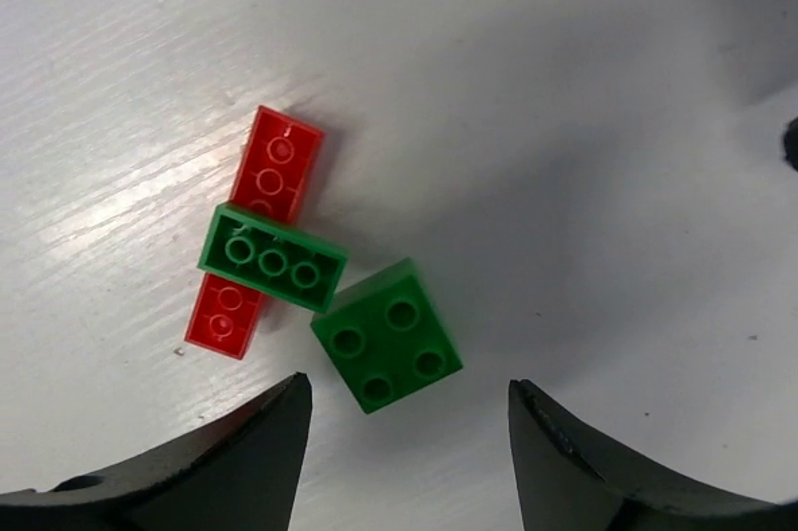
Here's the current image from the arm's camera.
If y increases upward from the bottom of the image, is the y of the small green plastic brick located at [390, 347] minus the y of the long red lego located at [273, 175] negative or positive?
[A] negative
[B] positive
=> A
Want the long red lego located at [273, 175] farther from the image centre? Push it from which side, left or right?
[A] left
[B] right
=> B
